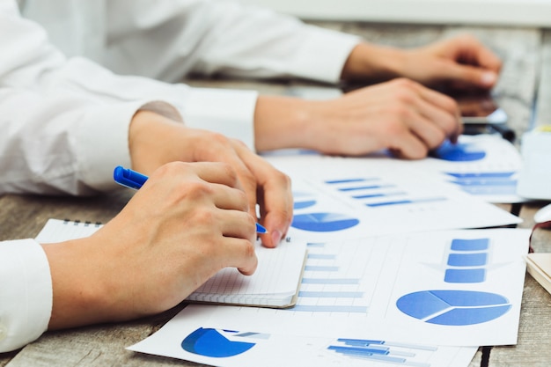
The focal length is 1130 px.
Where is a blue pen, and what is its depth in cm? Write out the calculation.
Location: (141, 179)
Edge pixels: (113, 172), (266, 231)
Apparent size = √((266 - 113)² + (231 - 172)²) = 164 px
Actual size ≈ 12.2 cm
Depth = focal length × actual size / apparent size = 1130 × 12.2 / 164 = 84.1 cm
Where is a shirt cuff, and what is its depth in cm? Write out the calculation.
Location: (109, 140)
Edge pixels: (79, 179), (143, 101)
Apparent size = √((143 - 79)² + (179 - 101)²) = 101 px
Actual size ≈ 8.9 cm
Depth = focal length × actual size / apparent size = 1130 × 8.9 / 101 = 99.6 cm
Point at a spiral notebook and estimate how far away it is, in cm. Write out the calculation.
Location: (228, 280)
Edge pixels: (40, 232), (297, 285)
Apparent size = √((297 - 40)² + (285 - 232)²) = 262 px
Actual size ≈ 19.2 cm
Depth = focal length × actual size / apparent size = 1130 × 19.2 / 262 = 82.8 cm
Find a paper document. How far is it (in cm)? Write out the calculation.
Location: (404, 289)
Edge pixels: (195, 311), (523, 276)
Apparent size = √((523 - 195)² + (311 - 276)²) = 330 px
Actual size ≈ 24.0 cm
Depth = focal length × actual size / apparent size = 1130 × 24.0 / 330 = 82.2 cm
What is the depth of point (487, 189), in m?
1.034
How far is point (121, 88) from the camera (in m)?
1.116
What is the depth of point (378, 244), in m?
0.903
